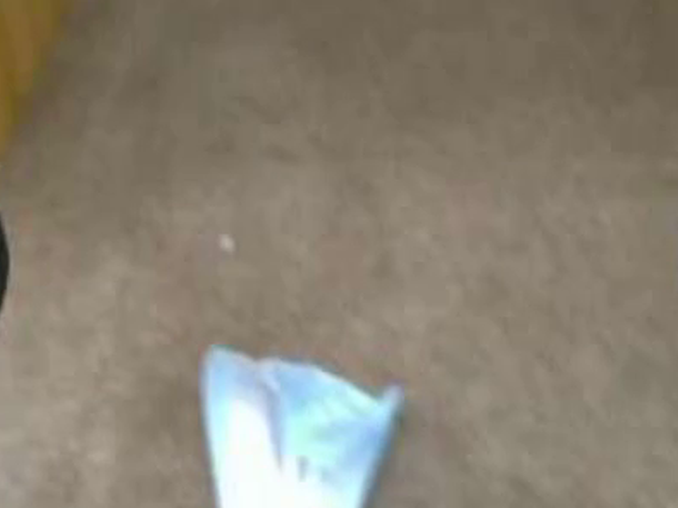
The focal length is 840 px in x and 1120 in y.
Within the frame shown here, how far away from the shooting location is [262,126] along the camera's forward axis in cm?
70.2

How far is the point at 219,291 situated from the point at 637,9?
446mm

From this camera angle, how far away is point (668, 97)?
702mm

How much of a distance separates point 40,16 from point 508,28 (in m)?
0.439

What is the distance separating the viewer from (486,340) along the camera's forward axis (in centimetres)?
56.1

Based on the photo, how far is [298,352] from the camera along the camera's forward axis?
1.835 feet

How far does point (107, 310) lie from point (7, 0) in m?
0.261

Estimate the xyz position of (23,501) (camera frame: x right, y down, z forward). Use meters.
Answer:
(-0.194, 0.114, 0.498)

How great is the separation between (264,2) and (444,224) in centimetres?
29.4

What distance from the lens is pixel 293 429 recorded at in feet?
1.629

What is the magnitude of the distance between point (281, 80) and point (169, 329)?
23.6 cm

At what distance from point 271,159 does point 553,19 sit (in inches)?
11.34

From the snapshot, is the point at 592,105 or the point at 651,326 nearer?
the point at 651,326

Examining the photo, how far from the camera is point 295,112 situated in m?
0.710

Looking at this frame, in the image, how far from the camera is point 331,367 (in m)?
0.551

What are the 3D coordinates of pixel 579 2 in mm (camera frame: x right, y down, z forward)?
(221, -175, 789)

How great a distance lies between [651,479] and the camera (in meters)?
0.498

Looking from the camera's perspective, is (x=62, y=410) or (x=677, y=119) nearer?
(x=62, y=410)

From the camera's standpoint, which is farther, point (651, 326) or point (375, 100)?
point (375, 100)

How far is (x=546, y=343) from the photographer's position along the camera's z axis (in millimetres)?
558

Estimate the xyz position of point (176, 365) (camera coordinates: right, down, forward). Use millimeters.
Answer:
(-111, 57, 557)
